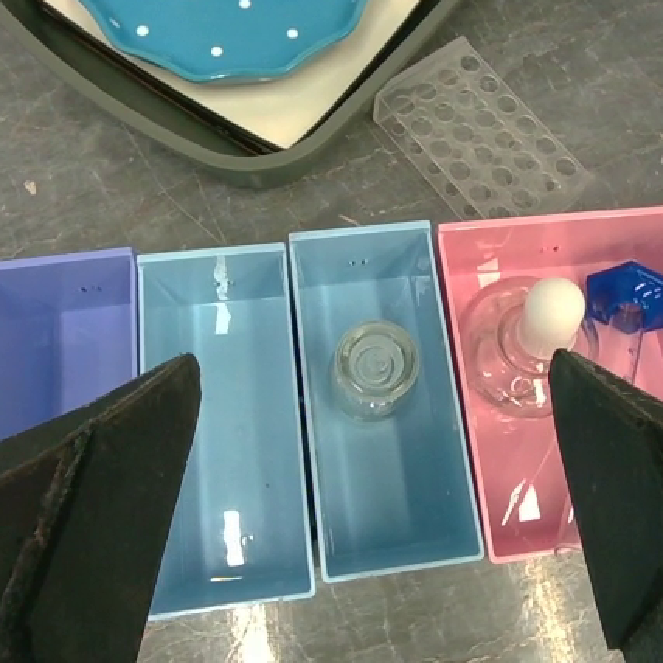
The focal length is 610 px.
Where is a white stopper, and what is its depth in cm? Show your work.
Location: (553, 312)
Opposite edges: (524, 312), (580, 324)
Span in pixels = sqrt((580 - 524)^2 + (324 - 312)^2) = 57 px
True span: about 2.5 cm
Depth = focal length * true span / span in pixels = 610 * 2.5 / 57 = 26.8 cm
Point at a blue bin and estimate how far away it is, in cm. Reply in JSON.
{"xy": [395, 499], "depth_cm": 34.6}
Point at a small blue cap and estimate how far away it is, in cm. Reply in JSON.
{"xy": [626, 283], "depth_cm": 34.9}
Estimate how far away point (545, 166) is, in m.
0.39
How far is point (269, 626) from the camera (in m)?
0.33
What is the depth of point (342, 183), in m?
0.41
